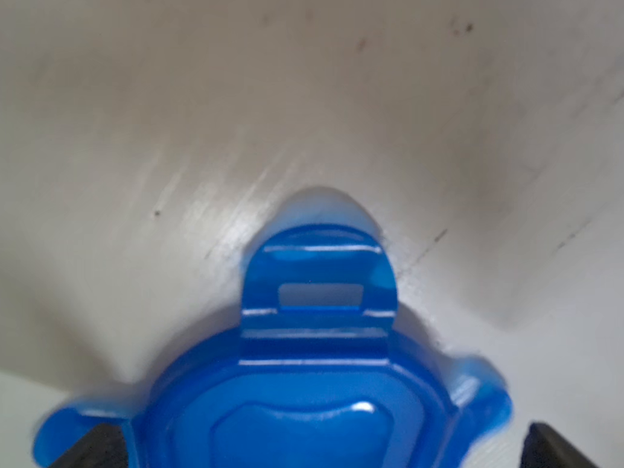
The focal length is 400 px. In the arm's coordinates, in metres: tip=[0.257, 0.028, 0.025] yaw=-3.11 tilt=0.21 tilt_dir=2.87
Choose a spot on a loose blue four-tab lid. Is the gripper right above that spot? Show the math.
Loose blue four-tab lid: at (297, 450)
Where the gripper would land: (318, 417)
Error right in the picture ≈ -0.005 m
Error up in the picture ≈ -0.012 m
Picture right, in the arm's axes = (cos(yaw), sin(yaw)) = (cos(-3.11), sin(-3.11)) = (-1.000, -0.032)
Picture up, in the arm's axes = (-sin(yaw), cos(yaw)) = (0.032, -1.000)
Move = error right × picture right + error up × picture up = -0.005 × (-1.000, -0.032) + (-0.012) × (0.032, -1.000) = (0.005, 0.012) m
Goal = tip + move = (0.257, 0.028) + (0.005, 0.012) = (0.262, 0.040) m
Distance to move = √(0.005² + 0.012²) = 0.013 m
Lined up (within 0.02 m)? 0.013 < 0.02, so yes
